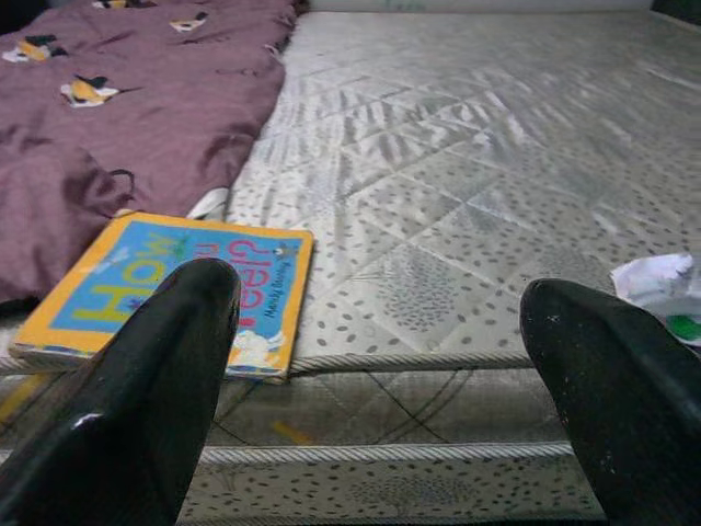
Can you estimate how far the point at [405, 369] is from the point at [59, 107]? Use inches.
25.5 in
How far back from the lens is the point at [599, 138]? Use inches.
24.9 in
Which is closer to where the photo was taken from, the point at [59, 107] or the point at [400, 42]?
the point at [59, 107]
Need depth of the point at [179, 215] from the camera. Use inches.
17.8 in
